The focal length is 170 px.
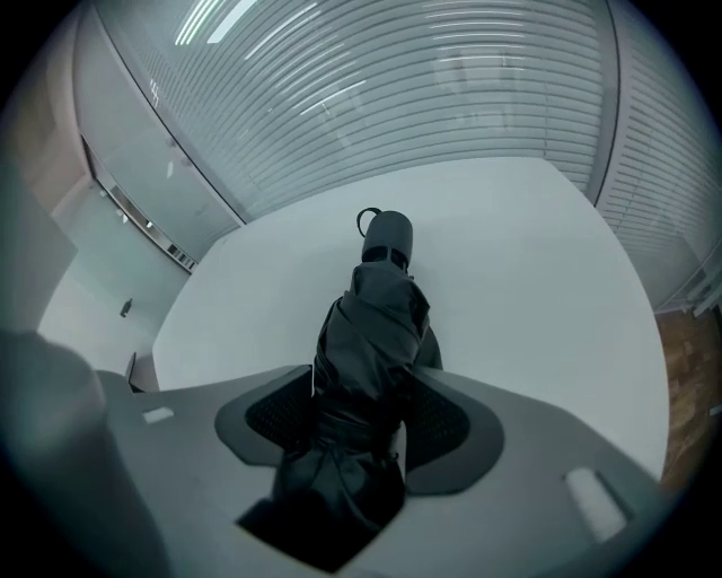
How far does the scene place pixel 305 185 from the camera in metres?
0.42

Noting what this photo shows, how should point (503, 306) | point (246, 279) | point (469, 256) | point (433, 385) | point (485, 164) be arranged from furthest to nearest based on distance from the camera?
point (246, 279) > point (485, 164) > point (469, 256) > point (503, 306) > point (433, 385)

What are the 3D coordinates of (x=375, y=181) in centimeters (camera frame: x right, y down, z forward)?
(2.8, -22.2, 32.4)

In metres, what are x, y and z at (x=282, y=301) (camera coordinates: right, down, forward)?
(-0.121, 0.023, 0.246)

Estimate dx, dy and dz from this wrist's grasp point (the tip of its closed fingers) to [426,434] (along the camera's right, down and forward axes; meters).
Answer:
(0.037, 0.014, -0.046)

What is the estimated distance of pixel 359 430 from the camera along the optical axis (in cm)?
6.2

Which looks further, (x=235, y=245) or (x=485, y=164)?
(x=235, y=245)

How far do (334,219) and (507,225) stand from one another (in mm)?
272

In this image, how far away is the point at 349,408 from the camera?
0.06 metres

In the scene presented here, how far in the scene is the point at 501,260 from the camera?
0.15 metres

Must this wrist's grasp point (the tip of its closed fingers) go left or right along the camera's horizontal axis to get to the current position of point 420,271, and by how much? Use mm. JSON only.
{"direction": "right", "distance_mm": 72}

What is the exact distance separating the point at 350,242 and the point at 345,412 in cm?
22.4

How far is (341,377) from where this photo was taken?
67mm

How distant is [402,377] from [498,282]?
0.15 metres

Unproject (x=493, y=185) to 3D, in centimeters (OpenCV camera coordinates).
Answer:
(20.5, -15.8, 20.3)

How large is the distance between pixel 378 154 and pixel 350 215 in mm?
182

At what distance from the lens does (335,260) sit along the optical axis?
0.24 metres

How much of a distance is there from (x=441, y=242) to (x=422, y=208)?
0.07 metres

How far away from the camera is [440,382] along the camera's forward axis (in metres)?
0.06

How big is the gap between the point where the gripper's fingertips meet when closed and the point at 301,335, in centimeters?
11.8

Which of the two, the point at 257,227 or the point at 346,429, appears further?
the point at 257,227

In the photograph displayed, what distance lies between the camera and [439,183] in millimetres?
248

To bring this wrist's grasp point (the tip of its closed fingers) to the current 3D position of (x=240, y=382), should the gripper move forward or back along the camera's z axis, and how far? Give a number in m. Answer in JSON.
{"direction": "back", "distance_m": 0.049}

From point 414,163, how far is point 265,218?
0.45 meters

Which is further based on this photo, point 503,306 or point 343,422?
point 503,306

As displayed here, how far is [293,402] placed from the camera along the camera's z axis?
68mm

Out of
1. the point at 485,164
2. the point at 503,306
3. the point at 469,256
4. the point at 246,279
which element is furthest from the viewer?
the point at 246,279
